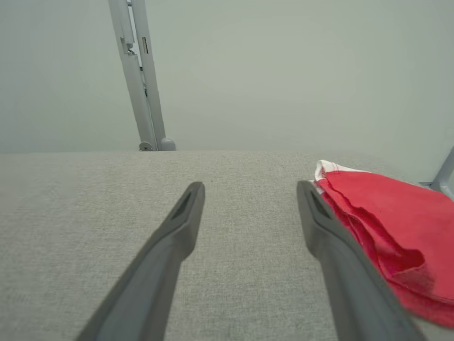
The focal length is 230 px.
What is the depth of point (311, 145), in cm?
72.7
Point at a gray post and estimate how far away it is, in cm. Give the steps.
Pixel: (137, 80)
Endpoints: (125, 78), (155, 72)
Size in pixels = √((155 − 125)² + (78 − 72)²) = 31 px
True size ≈ 7.6 cm
Distance = focal length × true size ÷ size in pixels = 230 × 7.6 ÷ 31 = 56.4 cm
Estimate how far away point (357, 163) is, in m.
0.38
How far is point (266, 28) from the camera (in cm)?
54.9
